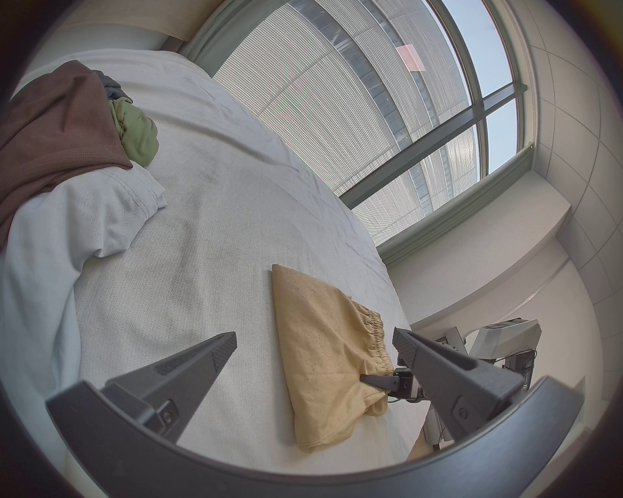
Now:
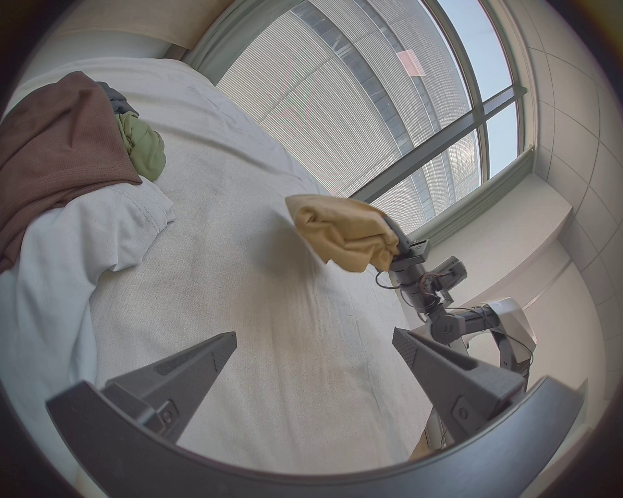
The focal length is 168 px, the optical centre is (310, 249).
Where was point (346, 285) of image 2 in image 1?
[345, 278]
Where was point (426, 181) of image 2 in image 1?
[424, 176]
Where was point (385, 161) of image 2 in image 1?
[383, 156]
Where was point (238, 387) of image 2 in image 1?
[230, 384]
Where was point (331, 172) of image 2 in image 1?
[329, 167]
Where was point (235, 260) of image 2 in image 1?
[229, 249]
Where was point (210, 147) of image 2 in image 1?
[205, 136]
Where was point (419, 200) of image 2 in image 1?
[416, 196]
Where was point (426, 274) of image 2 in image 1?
moved
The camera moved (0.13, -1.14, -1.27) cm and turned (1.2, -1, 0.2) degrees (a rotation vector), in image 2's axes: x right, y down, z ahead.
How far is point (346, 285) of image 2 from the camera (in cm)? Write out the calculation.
In image 1: (345, 278)
Lens distortion: small
With the camera's turn undone = (345, 278) rotated by (-1.2, 1, -0.2) degrees = (348, 282)
Disparity in y = 282 - 285 = -3 px, too small to triangulate
Depth ≈ 49.2 cm
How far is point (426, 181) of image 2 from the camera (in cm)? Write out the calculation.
In image 1: (424, 176)
Lens distortion: too large to triangulate
Depth ≈ 129.4 cm
